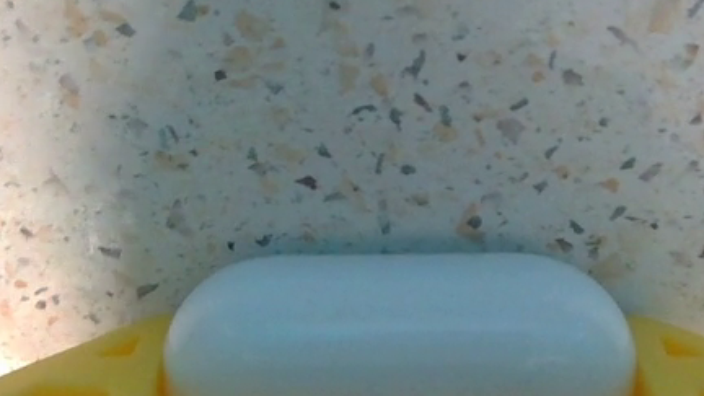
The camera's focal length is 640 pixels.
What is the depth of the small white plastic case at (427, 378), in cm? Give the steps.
Actual size ~ 5.4 cm
Endpoints: (167, 378), (631, 378)
Size in pixels = 631 - 167 = 464 px
Depth = focal length * actual size / size in pixels = 640 * 5.4 / 464 = 7.4 cm
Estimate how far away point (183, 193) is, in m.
0.087
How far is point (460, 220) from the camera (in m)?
0.087
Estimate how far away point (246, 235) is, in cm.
8.9
